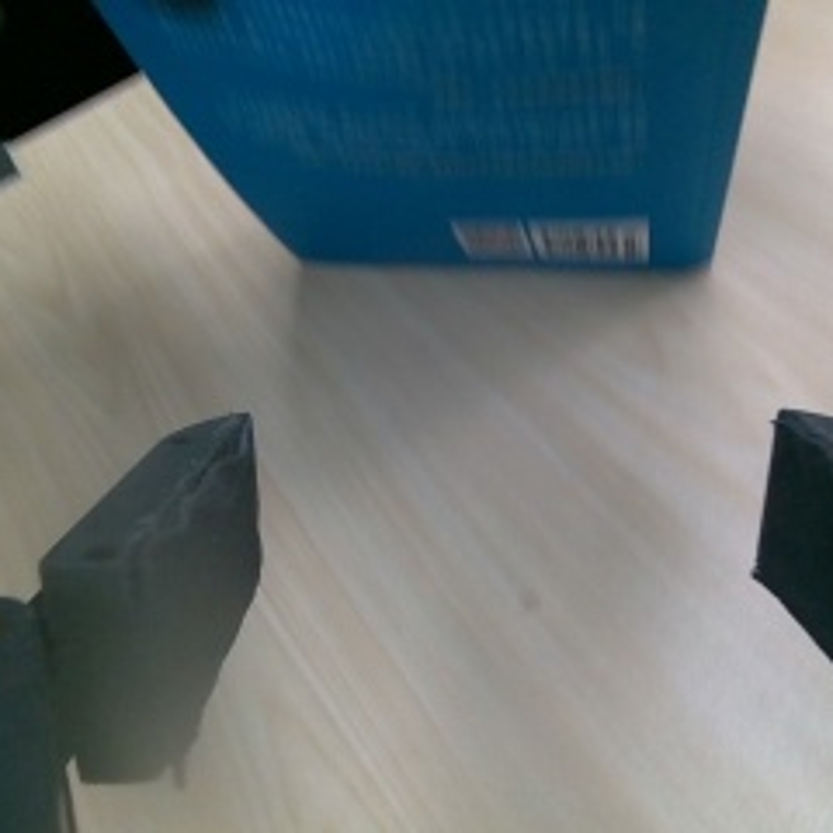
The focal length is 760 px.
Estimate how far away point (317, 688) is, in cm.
22.5
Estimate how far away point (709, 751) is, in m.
0.20
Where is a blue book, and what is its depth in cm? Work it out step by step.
Position in the image: (428, 130)
Edges: (192, 133), (737, 133)
Size in the image = 737 − 192 = 545 px
Actual size ≈ 17.7 cm
Distance = focal length × actual size / size in the image = 760 × 17.7 / 545 = 24.7 cm
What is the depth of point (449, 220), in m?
0.28
